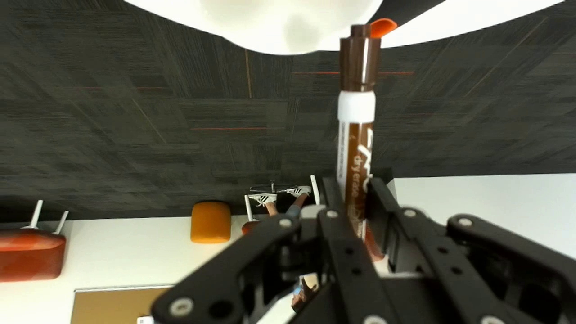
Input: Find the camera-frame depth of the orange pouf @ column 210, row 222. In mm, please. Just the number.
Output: 4144
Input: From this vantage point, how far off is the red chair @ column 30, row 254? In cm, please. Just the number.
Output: 404.9
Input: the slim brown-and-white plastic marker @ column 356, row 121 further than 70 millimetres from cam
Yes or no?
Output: yes
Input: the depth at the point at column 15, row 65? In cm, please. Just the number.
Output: 159.2
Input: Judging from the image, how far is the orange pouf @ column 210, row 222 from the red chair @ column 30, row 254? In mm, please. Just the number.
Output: 2212
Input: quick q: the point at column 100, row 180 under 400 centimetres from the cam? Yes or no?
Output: yes
